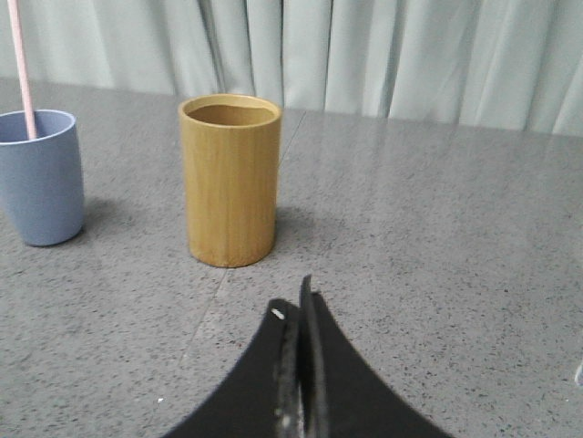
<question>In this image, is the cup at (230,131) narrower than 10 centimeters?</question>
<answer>Yes</answer>
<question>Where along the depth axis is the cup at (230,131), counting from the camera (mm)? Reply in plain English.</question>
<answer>The depth of the cup at (230,131) is 329 millimeters.</answer>
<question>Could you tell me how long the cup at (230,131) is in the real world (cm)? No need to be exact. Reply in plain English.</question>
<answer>End to end, the cup at (230,131) spans about 15 centimeters.</answer>
